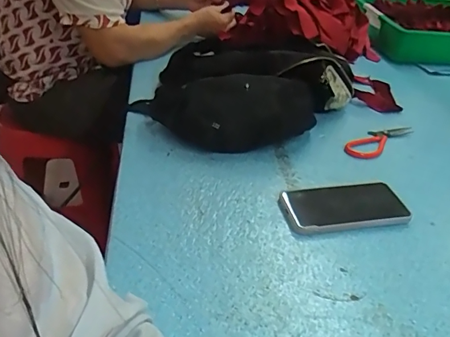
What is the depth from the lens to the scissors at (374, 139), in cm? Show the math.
Opposite edges: (350, 156), (410, 127)
True span parallel to the image plane: about 11.4 cm
Apparent span = sqrt((410 - 350)^2 + (156 - 127)^2) = 67 px
Focal length: about 430 px
Distance from the camera = focal length * true span / apparent span = 430 * 11.4 / 67 = 73.2 cm
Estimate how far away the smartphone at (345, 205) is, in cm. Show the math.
Opposite edges: (283, 216), (403, 203)
True span parallel to the image plane: about 16.3 cm
Apparent span = sqrt((403 - 283)^2 + (216 - 203)^2) = 121 px
Distance from the camera = focal length * true span / apparent span = 430 * 16.3 / 121 = 57.9 cm
